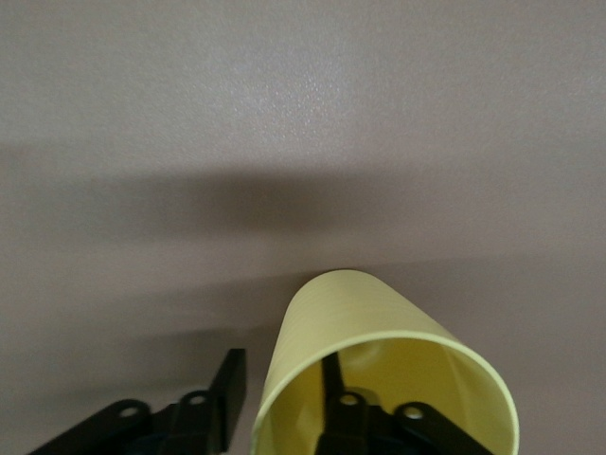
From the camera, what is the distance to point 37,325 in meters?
0.173

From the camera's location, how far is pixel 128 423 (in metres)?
0.104

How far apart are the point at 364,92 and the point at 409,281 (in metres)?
0.093

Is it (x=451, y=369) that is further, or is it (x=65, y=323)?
(x=65, y=323)

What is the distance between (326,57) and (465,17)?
0.212 ft

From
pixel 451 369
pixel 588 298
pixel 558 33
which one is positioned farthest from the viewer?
pixel 588 298

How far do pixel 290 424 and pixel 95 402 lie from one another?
0.358 ft

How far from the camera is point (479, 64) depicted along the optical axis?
0.543 feet

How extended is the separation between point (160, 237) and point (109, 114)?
0.057 metres

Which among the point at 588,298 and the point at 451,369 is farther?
the point at 588,298

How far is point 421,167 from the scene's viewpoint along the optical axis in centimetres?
17.3

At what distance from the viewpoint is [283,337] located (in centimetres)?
13.6

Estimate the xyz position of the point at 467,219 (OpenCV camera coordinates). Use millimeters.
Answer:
(80, -6, 180)

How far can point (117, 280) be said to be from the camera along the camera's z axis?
6.77 inches

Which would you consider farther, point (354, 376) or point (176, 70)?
point (354, 376)

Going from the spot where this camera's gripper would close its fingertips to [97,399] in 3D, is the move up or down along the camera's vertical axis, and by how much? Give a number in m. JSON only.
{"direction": "down", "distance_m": 0.022}

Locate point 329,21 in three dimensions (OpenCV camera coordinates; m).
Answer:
(0.010, -0.090, 0.156)

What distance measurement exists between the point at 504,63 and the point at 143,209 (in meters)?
0.177

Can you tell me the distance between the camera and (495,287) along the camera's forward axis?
0.190 metres

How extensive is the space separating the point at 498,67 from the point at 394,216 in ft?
0.270

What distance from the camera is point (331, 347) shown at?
98mm

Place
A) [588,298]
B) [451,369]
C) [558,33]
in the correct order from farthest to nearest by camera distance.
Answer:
[588,298] → [558,33] → [451,369]

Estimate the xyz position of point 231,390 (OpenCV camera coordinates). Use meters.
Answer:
(-0.028, 0.060, 0.139)

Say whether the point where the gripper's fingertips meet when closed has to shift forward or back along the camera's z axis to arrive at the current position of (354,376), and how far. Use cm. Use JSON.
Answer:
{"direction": "forward", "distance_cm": 2.0}

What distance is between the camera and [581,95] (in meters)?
0.173

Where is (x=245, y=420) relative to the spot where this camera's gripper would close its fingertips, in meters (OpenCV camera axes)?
(-0.022, 0.038, 0.030)

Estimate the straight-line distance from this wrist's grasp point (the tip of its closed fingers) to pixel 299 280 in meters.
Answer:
0.042
